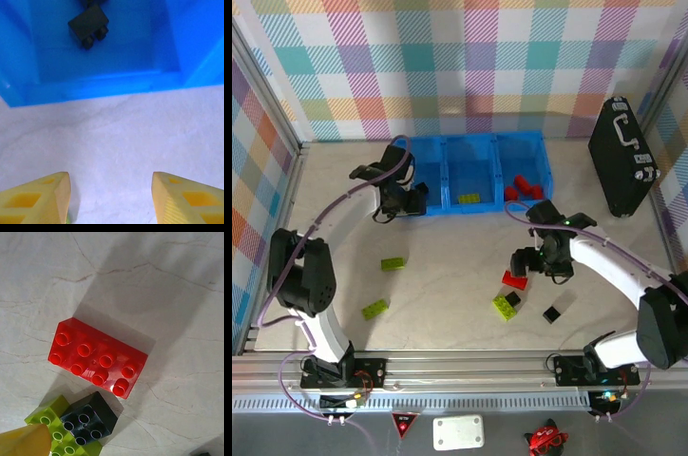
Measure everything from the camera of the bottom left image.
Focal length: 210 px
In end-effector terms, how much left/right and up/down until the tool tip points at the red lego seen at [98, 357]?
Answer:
0.032 meters left, then 0.008 meters up
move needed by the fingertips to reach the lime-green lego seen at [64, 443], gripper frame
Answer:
0.068 meters left, then 0.069 meters down, then 0.055 meters forward
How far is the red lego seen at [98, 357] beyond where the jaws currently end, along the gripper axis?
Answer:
0.059 meters
